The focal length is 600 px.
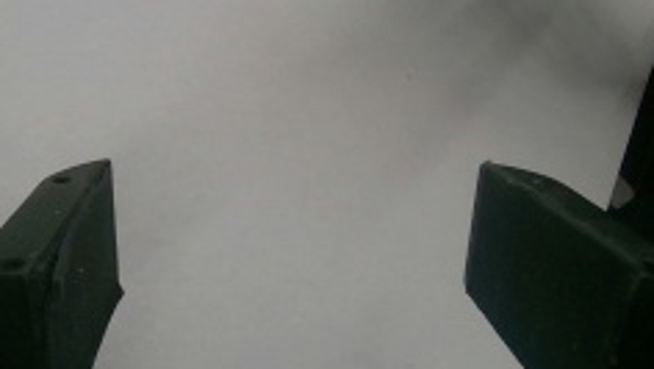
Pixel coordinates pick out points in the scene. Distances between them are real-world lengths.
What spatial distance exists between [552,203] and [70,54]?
0.471 ft

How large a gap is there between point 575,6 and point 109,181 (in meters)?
0.379

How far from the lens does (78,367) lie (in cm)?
7.8

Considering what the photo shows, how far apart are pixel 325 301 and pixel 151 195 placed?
0.064 m

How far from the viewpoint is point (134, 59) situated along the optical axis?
0.189 metres

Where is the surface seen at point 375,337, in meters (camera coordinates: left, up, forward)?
(-0.015, -0.049, 0.195)

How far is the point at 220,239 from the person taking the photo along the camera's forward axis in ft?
0.581

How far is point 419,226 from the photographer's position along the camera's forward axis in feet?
0.760

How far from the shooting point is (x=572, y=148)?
32.5 cm

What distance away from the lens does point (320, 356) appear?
18.0cm

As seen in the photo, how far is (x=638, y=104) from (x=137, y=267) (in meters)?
0.342

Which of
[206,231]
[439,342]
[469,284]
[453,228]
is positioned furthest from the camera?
[453,228]

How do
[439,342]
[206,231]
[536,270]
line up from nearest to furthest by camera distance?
[536,270] < [206,231] < [439,342]

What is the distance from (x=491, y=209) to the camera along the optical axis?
11.7 centimetres

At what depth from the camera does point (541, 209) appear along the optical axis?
3.83 inches

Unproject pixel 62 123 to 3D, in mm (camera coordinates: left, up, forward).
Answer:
(76, 18, 164)

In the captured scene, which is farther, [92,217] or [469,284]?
[469,284]

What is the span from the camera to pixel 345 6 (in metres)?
0.269

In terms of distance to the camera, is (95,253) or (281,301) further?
(281,301)

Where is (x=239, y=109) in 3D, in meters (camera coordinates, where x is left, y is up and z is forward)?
(0.030, 0.026, 0.206)

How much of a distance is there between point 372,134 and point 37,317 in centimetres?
18.6

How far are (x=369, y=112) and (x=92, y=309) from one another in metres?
0.174

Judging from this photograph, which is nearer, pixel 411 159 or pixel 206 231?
pixel 206 231
